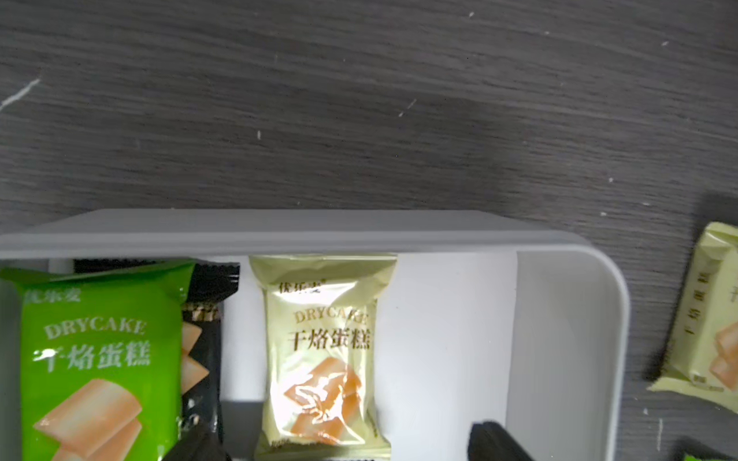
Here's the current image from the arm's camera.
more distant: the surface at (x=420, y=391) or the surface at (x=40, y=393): surface at (x=420, y=391)
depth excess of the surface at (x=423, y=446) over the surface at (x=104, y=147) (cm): 4.5
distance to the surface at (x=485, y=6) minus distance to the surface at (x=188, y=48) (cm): 2.5
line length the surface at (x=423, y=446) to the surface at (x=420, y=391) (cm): 2.5
